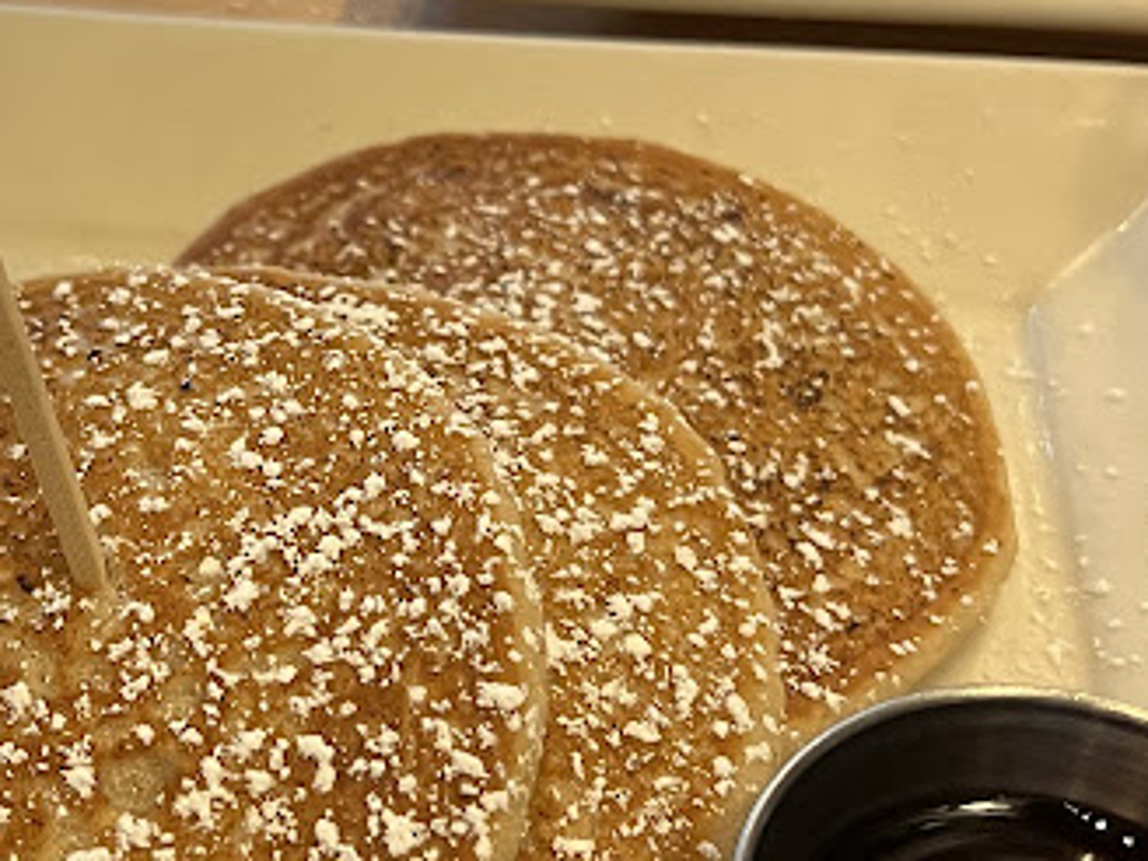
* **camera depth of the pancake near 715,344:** 467 mm
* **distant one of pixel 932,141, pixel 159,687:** Pixel 932,141
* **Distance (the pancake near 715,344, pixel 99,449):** 93 mm
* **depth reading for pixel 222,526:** 424 mm
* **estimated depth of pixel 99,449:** 435 mm
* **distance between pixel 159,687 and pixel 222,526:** 25 mm
